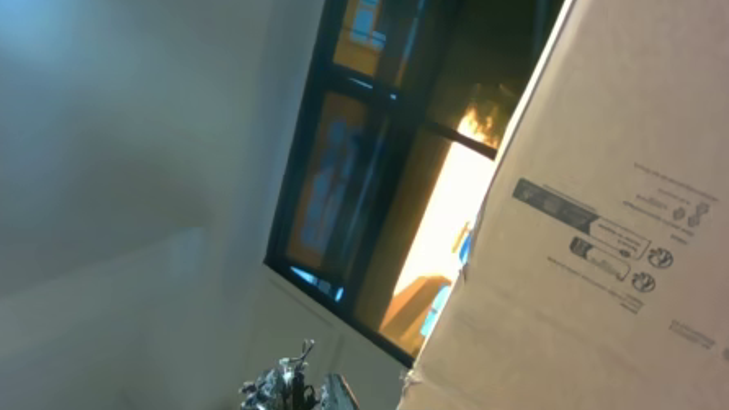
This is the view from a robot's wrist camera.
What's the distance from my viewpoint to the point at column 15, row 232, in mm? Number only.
2021
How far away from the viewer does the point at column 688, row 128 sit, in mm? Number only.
397
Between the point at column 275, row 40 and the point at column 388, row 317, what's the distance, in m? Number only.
1.906
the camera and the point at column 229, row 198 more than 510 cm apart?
no
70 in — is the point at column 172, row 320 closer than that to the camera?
no
